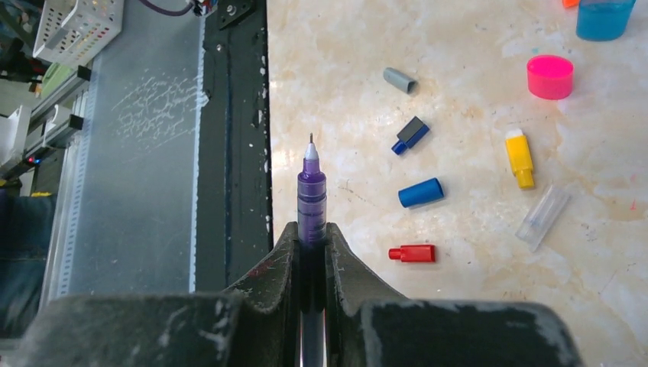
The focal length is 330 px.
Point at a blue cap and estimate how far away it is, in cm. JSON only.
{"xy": [424, 193], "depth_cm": 25.1}
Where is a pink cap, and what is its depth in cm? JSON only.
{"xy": [549, 69], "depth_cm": 20.4}
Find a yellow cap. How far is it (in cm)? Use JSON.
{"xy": [525, 179], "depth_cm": 21.6}
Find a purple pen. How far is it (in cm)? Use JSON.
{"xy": [311, 179], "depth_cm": 10.9}
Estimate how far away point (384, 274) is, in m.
0.268
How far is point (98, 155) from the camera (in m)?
0.613
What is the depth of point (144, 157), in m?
0.516
